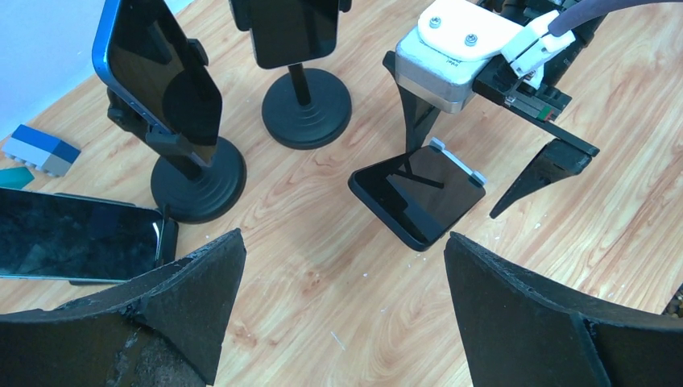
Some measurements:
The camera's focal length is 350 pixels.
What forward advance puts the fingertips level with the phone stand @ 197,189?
17.5 centimeters.
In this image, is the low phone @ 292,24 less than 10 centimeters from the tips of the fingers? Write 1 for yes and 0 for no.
0
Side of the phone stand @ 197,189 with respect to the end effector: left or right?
Left.
